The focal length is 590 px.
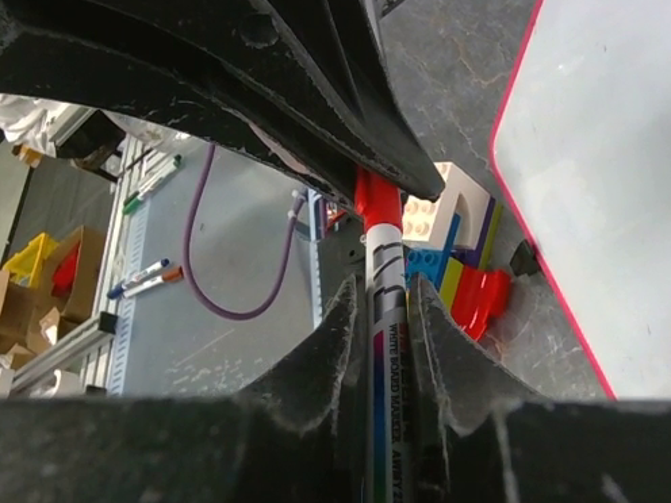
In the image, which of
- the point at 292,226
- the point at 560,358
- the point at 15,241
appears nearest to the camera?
the point at 560,358

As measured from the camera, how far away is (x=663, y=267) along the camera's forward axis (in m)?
0.271

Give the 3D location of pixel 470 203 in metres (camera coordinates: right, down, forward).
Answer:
(0.102, -0.036, 0.433)

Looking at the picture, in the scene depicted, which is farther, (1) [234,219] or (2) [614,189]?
(1) [234,219]

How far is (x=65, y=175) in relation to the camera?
13.417 feet

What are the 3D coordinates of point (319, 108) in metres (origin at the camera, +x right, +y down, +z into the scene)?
(-0.004, -0.037, 0.150)

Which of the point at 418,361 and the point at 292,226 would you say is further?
the point at 292,226

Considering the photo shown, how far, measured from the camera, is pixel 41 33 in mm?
114

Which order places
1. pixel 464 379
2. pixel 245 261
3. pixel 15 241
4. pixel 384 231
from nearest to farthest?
pixel 464 379 → pixel 384 231 → pixel 245 261 → pixel 15 241

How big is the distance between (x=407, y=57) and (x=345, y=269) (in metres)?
0.253

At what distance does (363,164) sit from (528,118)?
0.274m

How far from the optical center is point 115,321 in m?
0.871

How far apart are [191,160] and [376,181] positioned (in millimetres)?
783

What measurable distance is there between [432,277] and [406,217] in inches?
1.96

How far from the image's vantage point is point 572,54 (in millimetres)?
334

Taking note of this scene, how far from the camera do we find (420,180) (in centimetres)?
17.3

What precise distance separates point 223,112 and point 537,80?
297 mm

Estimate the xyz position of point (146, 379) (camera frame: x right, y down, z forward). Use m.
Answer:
(-0.228, 0.156, 0.753)

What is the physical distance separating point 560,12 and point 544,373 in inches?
9.39

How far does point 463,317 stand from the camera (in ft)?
1.403

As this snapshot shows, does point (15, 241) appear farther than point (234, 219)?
Yes

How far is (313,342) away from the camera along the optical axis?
0.335ft

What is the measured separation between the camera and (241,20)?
0.420ft
